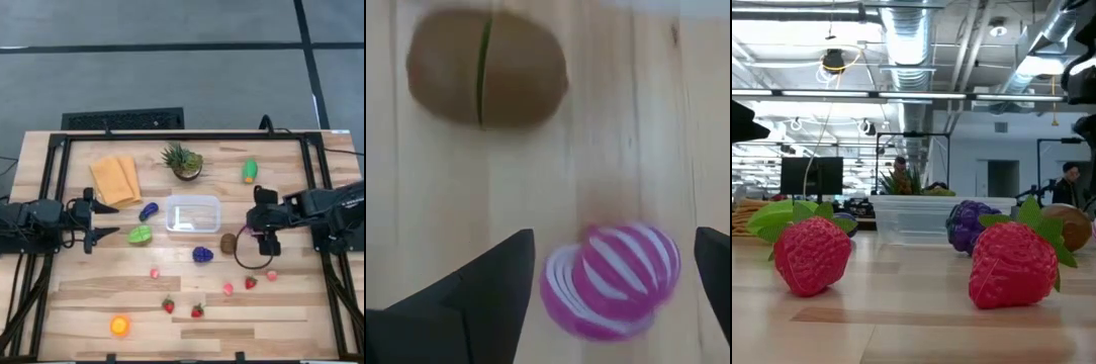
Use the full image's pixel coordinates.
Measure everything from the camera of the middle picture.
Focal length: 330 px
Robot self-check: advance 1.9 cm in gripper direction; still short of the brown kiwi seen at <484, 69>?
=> yep
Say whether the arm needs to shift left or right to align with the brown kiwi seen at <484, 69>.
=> left
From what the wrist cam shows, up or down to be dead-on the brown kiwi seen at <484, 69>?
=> up
